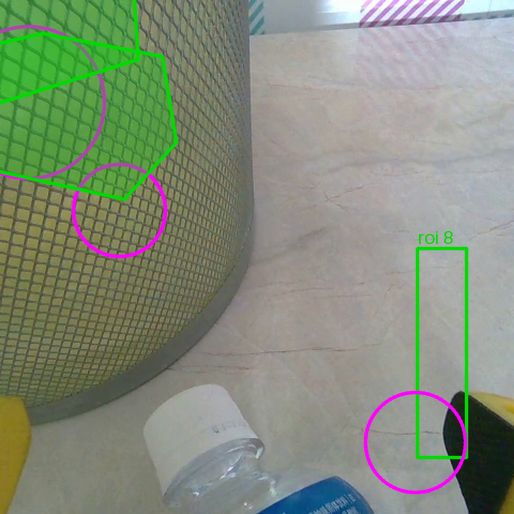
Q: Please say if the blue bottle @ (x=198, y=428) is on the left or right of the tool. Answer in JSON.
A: {"answer": "left"}
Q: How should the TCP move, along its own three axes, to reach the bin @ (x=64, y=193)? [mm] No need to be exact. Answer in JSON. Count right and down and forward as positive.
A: {"right_mm": -42, "down_mm": -41, "forward_mm": 32}
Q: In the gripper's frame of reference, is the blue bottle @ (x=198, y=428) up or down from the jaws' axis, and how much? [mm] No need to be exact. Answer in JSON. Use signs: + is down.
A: {"down_mm": 26}
